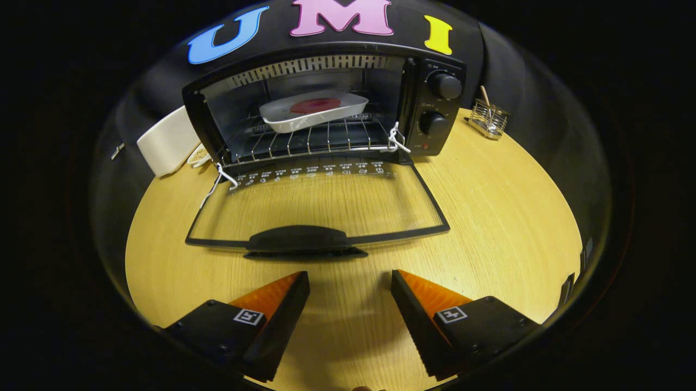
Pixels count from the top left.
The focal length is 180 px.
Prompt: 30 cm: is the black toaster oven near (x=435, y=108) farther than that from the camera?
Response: no

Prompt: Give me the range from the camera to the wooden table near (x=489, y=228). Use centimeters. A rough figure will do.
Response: 19 cm

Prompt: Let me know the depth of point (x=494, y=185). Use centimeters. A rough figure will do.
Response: 24 cm

